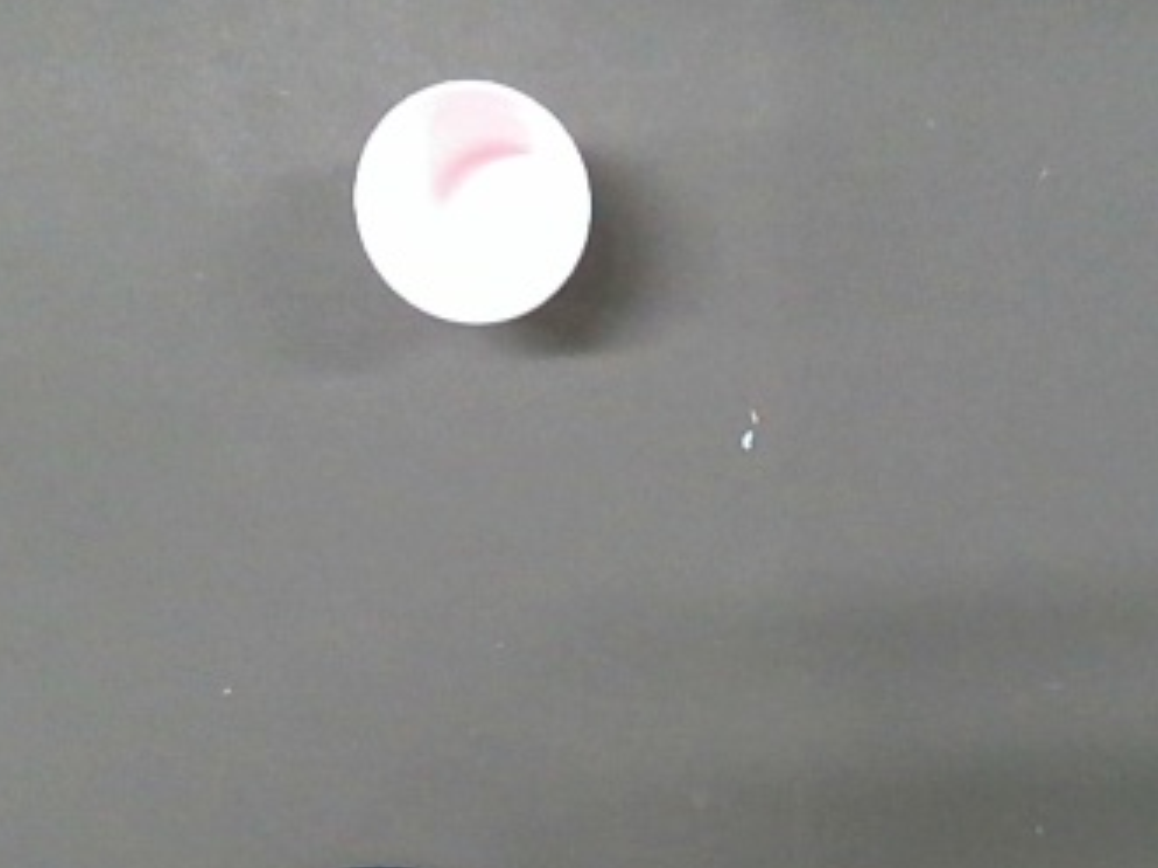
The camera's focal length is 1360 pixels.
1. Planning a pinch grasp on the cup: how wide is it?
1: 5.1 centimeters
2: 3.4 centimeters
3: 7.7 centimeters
3: 7.7 centimeters
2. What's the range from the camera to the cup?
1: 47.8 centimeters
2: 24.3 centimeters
1: 47.8 centimeters
